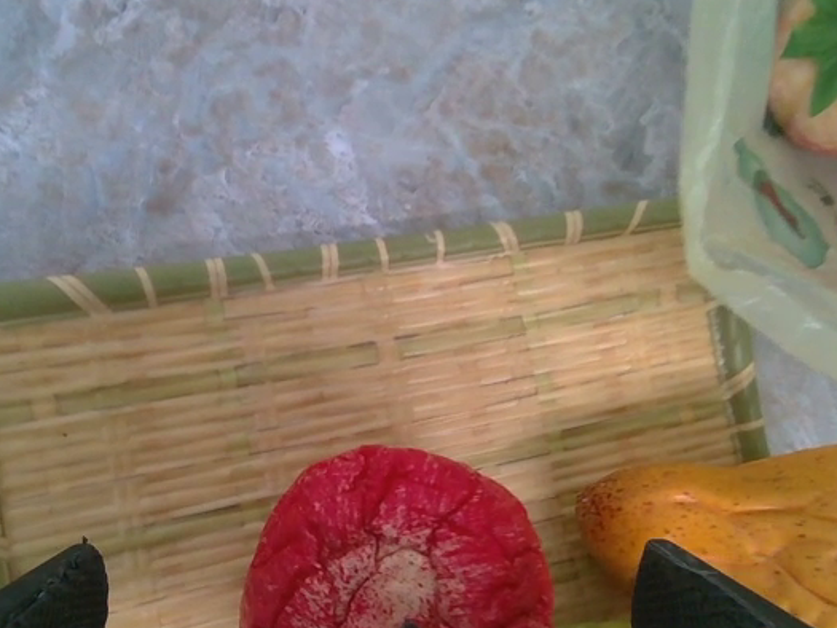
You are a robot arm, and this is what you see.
Input: Using top-left origin pixel coordinates, which of the red fruit located at column 397, row 606 or the green calyx located at column 836, row 35 has the minimum vertical coordinate?
Output: The green calyx.
Input: Suppose the picture is reflected across a vertical line. Would the red fruit located at column 397, row 606 then sit to the right or left of the green calyx located at column 836, row 35?
Output: Right.
Input: For which would a laser rangefinder at the camera measure a shorter light flight time: the red fruit located at column 397, row 606 or the green calyx located at column 836, row 35?
Output: The red fruit.
Input: Starting at the camera, which would the arm touch after the shorter straight move, the red fruit located at column 397, row 606 or the green calyx located at column 836, row 35?
Output: The red fruit.
Input: Printed on a clear overhead transparency and flipped over, which side of the red fruit located at column 397, row 606 would the green calyx located at column 836, row 35 show up on, left or right?
Output: Left.
